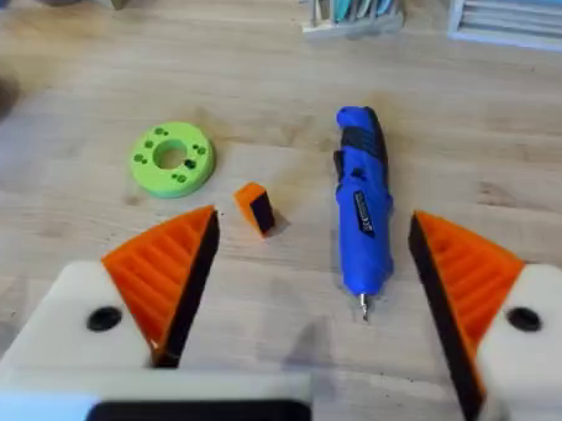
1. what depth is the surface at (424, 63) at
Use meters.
Looks like 0.542 m.
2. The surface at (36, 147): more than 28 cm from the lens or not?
Yes.
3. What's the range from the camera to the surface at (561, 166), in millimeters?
Approximately 471 mm.
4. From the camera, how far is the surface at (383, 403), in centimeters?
About 39.9 cm.
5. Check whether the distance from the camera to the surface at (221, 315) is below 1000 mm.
Yes.
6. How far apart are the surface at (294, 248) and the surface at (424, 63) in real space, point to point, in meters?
Somewhere around 0.284 m.
